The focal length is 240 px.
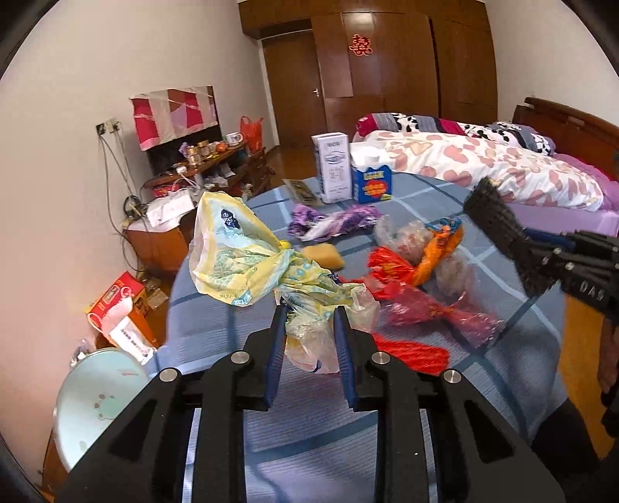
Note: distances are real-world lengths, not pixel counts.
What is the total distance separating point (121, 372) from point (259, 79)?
4.073 m

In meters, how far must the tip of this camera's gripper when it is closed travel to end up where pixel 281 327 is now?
0.030

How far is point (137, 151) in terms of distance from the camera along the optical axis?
1.121 metres

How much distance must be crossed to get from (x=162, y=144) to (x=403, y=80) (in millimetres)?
3019

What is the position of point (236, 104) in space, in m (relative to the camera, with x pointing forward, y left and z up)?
(2.463, 0.918, 1.873)

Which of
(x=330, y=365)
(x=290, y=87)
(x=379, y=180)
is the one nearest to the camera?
(x=330, y=365)

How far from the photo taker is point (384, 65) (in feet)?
7.724

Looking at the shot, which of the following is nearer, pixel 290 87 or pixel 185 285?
pixel 185 285

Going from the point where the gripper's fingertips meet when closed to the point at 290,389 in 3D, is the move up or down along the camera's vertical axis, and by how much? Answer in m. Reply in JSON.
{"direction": "down", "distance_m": 0.077}

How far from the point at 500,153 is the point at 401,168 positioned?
0.707 m

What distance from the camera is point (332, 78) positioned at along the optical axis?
8.614ft

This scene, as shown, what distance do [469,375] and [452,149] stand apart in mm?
921

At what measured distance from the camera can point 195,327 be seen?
0.240m

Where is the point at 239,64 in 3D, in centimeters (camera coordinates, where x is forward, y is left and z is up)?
(234.9, 95.6, 255.3)

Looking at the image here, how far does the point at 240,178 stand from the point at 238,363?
5.948ft

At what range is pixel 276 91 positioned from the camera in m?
3.301

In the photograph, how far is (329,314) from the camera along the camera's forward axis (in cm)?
12.1

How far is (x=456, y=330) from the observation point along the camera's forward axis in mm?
197

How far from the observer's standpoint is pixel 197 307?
0.265 metres

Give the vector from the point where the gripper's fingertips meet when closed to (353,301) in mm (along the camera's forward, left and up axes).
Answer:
(8, -26, 7)

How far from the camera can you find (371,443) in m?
0.127

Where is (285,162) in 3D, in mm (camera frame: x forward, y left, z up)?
(3108, 339, 1260)

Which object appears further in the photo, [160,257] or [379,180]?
[160,257]

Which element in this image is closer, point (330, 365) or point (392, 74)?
point (330, 365)

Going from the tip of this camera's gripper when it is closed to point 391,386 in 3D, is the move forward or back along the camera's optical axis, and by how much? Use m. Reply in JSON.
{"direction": "back", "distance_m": 0.068}

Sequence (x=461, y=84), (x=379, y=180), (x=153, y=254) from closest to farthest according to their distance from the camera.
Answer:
1. (x=379, y=180)
2. (x=153, y=254)
3. (x=461, y=84)

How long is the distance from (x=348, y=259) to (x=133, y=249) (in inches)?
56.94
